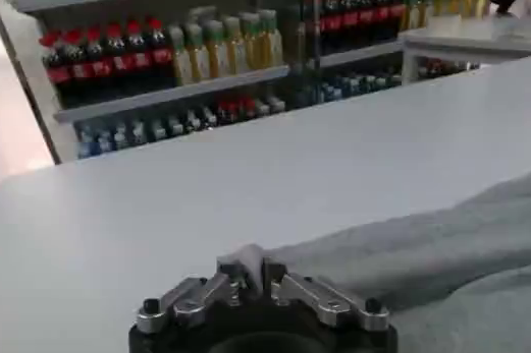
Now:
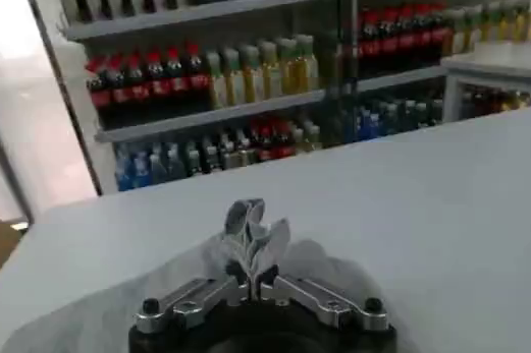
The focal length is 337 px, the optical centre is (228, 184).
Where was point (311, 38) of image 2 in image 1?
[274, 12]
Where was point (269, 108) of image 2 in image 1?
[236, 83]
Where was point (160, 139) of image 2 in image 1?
[124, 119]
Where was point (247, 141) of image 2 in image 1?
[213, 118]
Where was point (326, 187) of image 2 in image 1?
[293, 146]
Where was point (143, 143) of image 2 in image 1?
[106, 123]
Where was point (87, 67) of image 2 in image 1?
[41, 42]
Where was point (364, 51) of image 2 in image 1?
[326, 26]
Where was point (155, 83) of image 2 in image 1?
[116, 59]
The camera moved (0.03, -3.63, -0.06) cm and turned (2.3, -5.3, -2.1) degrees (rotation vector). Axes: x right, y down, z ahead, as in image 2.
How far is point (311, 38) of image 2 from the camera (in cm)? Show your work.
Match in image 1: (274, 12)
Lens distortion: small
Without the rotation = (274, 12) rotated by (-2.3, 5.3, 2.1) degrees = (311, 28)
Parallax in y = 28 - 38 = -10 px
Pixels from centre = 28 - 184 = -156 px
Depth = (focal length · move down - pixels from centre · move ahead) / parallax = (337 · (-3.63) - (-156) · (-0.06)) / (-10) = (-1223.31 - 9.36) / (-10) = -1232.67 / (-10) = 123.3 cm
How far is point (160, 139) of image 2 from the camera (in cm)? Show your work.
Match in image 1: (124, 119)
Lens distortion: small
Without the rotation = (124, 119) rotated by (-2.3, 5.3, 2.1) degrees = (160, 131)
Parallax in y = 131 - 139 = -8 px, too small to triangulate
Depth by eye ≈ 145.8 cm
